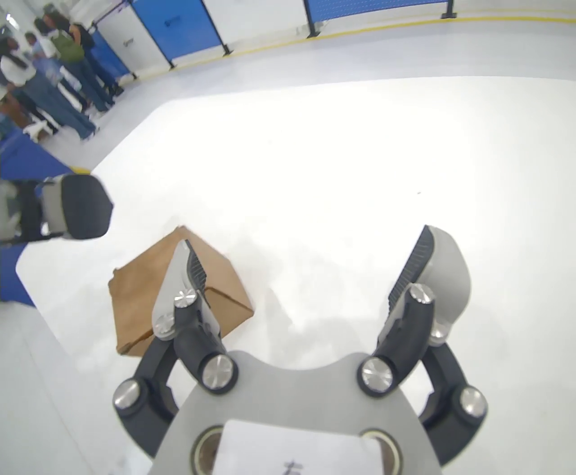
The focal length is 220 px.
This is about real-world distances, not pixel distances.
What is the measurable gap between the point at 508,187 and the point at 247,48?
14.387ft

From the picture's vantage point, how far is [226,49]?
11.202 ft

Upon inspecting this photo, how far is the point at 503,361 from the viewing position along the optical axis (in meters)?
0.15

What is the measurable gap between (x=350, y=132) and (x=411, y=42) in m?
2.47

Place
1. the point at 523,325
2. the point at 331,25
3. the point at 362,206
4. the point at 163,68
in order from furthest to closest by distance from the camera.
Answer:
the point at 163,68
the point at 331,25
the point at 362,206
the point at 523,325

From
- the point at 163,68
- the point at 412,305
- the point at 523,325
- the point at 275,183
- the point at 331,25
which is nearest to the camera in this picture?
the point at 412,305

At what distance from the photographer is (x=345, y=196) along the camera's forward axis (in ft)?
0.87

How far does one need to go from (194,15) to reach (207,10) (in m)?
0.29

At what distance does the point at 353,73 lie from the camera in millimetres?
1906

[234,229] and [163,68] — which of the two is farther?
[163,68]

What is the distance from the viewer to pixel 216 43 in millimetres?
3390

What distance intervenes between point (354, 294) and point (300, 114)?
340 mm

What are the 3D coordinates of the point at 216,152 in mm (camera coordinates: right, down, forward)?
(-149, -147, 410)

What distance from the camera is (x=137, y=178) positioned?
0.45m

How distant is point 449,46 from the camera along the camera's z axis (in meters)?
1.70

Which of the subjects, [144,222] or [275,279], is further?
[144,222]

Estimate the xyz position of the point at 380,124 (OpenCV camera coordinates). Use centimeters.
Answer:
(13.0, -15.4, 31.9)

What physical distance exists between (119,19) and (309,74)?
4.18 metres

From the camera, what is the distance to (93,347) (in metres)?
0.24

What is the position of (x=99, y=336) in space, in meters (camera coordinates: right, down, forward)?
(-0.248, 0.137, 0.251)

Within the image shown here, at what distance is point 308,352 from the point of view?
0.19 m

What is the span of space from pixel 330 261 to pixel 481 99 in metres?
0.32

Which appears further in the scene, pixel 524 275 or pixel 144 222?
pixel 144 222
